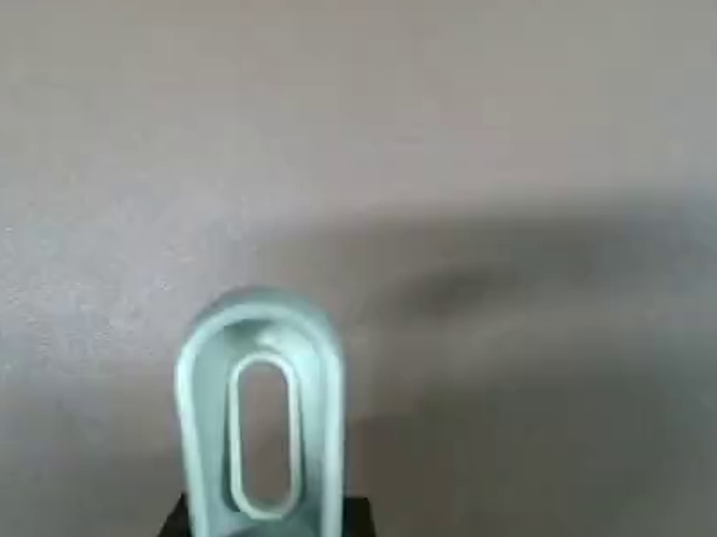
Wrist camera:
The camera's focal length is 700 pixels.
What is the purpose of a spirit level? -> A spirit level is used to check whether a surface is perfectly horizontal or vertical.
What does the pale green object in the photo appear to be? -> It appears to be the rounded end of a handle with a slot through it, although the complete item is not visible.
How far does the point at (x=665, y=92) lie from the point of view of this shot? -> 23.2 cm
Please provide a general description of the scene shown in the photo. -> A pale green item with a rounded end and an elongated opening extends into view from the bottom edge, with dark parts on either side of it. Behind it is a plain greyish-brown surface with soft shadows toward the right. The image is somewhat blurry, and no other distinct objects are visible.
Along the viewing direction, how far away is the point at (x=665, y=378)? -> 23.0 cm
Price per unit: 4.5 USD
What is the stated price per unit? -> 4.5 USD
Distance of the slotted handle seen at (x=259, y=460) from the lens? -> 22.0 cm
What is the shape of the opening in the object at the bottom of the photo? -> The opening is an elongated oval with rounded ends.
